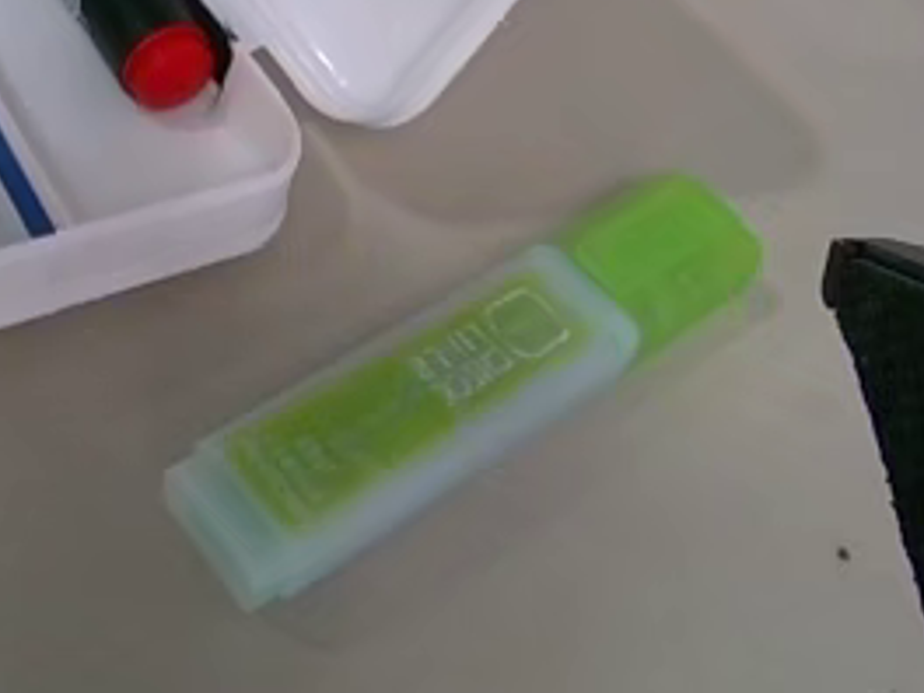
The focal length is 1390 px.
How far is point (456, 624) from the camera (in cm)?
20.2
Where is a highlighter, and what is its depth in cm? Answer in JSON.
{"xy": [456, 393], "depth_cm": 21.0}
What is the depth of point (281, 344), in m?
0.231
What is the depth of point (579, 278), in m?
0.230
